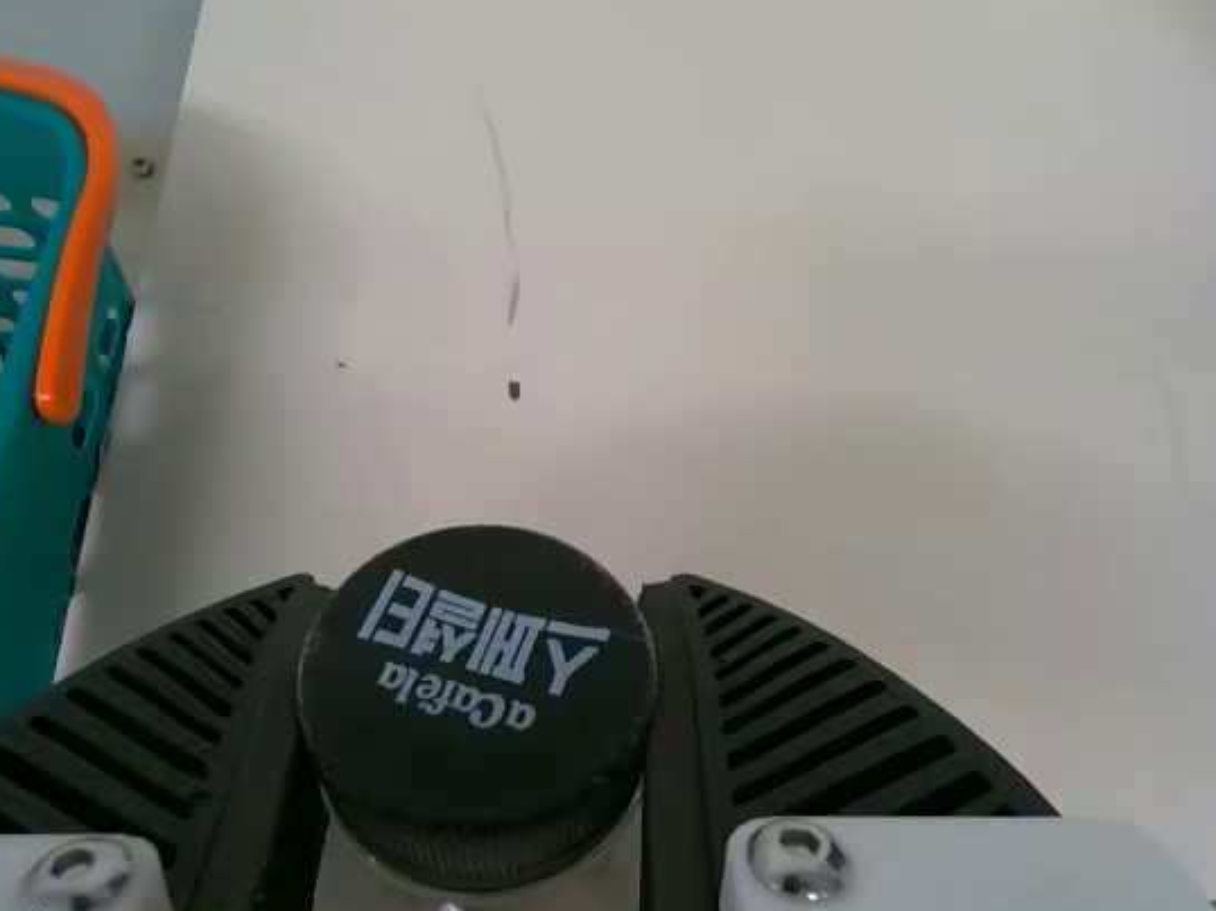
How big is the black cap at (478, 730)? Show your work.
Actual size ≈ 4.1 cm
Endpoints: (478, 527), (478, 889)
Size in the image = 889 - 527 = 362 px
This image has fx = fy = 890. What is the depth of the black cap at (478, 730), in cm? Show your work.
Depth = focal length * actual size / size in the image = 890 * 4.1 / 362 = 10.1 cm
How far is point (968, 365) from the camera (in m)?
0.311
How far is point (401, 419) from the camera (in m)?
0.290
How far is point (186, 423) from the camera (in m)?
0.285
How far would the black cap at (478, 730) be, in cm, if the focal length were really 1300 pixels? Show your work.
Depth = focal length * actual size / size in the image = 1300 * 4.1 / 362 = 14.7 cm
